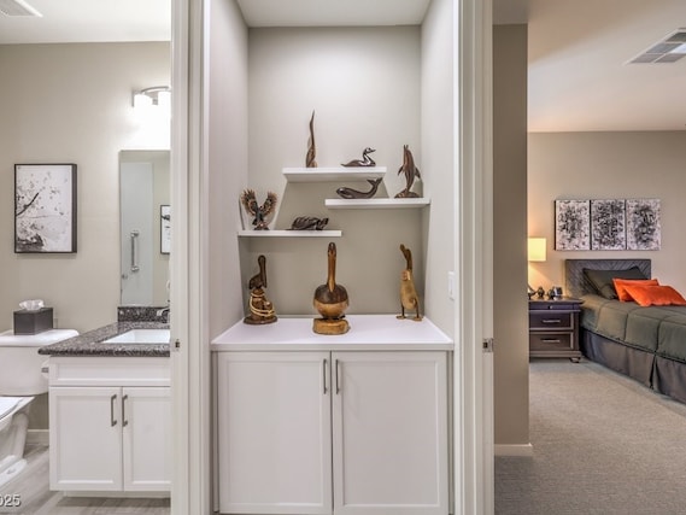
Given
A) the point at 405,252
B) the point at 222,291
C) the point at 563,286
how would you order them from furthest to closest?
1. the point at 563,286
2. the point at 405,252
3. the point at 222,291

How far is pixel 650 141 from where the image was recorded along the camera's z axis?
197 inches

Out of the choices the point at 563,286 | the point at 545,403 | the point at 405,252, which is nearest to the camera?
the point at 405,252

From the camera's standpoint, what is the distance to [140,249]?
2423mm

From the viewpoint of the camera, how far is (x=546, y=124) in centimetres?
466

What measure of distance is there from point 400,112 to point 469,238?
116cm

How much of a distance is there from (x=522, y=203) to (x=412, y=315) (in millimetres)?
1017

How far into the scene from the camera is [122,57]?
241 centimetres

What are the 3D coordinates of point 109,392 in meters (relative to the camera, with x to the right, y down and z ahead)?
(-1.17, 0.67, 1.85)

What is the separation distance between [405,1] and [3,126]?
105 inches

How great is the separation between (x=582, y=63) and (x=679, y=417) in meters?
2.97

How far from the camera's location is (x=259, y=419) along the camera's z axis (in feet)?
5.47

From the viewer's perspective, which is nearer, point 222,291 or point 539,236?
point 222,291

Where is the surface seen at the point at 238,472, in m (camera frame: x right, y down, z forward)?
(-0.47, 0.96, 1.67)

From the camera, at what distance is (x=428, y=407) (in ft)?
5.44

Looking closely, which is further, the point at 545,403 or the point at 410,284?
the point at 545,403

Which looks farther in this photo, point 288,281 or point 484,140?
point 288,281

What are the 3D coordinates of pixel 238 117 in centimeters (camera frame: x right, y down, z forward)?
(-60, -80, 211)

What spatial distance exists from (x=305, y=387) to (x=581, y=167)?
502 cm

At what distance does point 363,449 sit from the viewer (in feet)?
5.47

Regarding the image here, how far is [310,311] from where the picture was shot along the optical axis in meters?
2.32

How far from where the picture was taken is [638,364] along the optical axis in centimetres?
375

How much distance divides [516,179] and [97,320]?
2.89 meters
